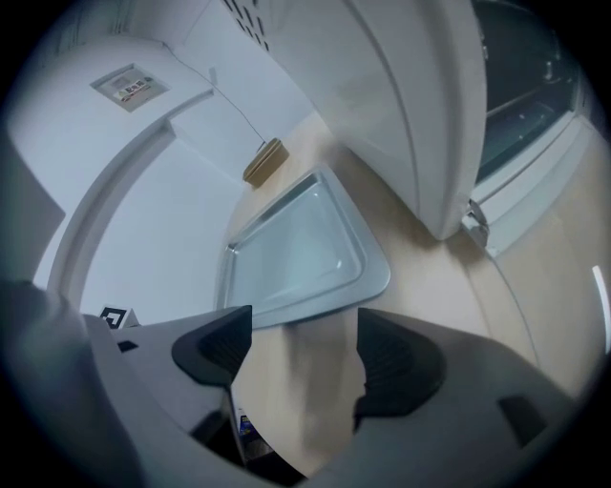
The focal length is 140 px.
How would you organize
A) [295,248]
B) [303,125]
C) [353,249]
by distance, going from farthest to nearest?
[303,125]
[295,248]
[353,249]

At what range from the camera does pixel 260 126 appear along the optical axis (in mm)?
1211

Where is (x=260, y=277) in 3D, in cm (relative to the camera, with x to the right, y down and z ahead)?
(-7.1, 6.0, 22.6)

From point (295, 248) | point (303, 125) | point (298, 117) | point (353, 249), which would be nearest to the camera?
point (353, 249)

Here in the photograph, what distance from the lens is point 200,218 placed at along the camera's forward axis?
0.92m

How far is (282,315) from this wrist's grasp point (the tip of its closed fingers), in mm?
62

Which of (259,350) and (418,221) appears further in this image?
(259,350)

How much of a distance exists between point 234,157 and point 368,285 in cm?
146.1

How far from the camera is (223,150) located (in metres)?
1.05

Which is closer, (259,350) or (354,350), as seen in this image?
(354,350)

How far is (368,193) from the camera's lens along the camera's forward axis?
0.16 m

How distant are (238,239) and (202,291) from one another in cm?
83.4

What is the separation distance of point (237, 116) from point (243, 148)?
37.9 cm

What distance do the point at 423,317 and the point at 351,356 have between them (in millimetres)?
68

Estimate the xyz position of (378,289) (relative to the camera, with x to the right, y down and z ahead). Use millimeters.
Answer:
(62, 40, 107)

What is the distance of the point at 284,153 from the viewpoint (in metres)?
0.39

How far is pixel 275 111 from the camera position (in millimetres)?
1087

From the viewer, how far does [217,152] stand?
39.55 inches

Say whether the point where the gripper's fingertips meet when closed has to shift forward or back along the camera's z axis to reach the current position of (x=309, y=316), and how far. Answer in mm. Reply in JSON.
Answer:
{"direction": "forward", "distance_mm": 39}

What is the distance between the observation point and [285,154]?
39.0 centimetres

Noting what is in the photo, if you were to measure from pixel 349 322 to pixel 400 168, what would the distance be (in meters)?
0.13

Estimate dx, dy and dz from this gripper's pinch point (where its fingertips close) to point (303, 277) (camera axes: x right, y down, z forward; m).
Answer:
(0.006, -0.008, 0.067)

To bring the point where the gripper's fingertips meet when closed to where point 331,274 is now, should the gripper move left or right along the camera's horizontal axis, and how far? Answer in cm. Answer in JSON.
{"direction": "right", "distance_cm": 3.7}

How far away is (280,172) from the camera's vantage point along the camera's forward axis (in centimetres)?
37.2

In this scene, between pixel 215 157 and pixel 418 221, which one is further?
pixel 215 157

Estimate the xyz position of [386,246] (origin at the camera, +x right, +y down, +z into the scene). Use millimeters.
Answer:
(79, 5, 127)

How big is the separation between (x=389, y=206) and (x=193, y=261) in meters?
1.11
